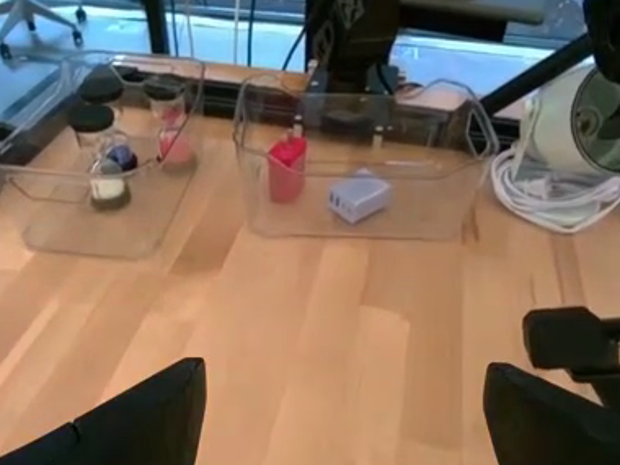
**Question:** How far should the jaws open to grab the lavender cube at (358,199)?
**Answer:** Looks like 5.7 centimeters.

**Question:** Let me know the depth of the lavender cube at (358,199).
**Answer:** Around 52.2 centimeters.

